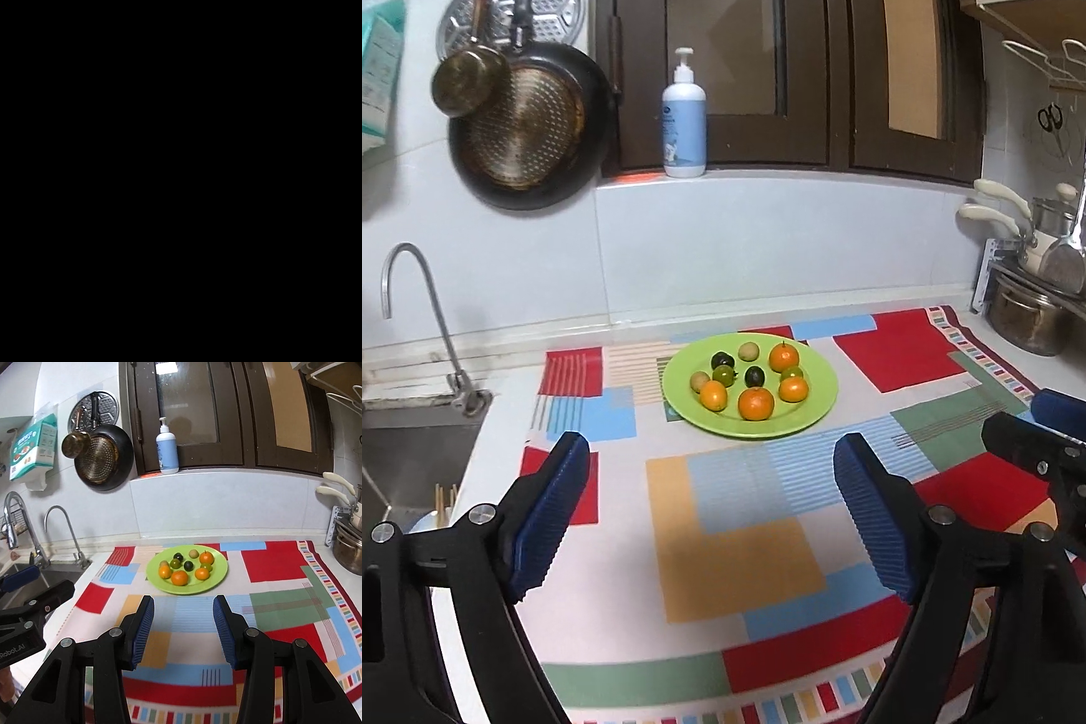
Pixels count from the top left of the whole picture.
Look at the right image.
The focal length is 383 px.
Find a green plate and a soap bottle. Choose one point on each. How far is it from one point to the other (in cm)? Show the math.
Green plate: at (812, 415), depth ≈ 41.3 cm
Soap bottle: at (683, 126), depth ≈ 44.9 cm
Difference across the image ≈ 39.4 cm
Depth difference = 44.9 - 41.3 = 3.6 cm
Total distance = sqrt(difference across the image^2 + depth difference^2) = sqrt(39.4^2 + 3.6^2) = 39.6 cm
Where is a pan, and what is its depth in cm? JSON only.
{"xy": [530, 139], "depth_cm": 37.3}
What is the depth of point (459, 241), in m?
0.446
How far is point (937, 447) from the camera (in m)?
0.370
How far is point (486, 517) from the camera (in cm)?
7.0
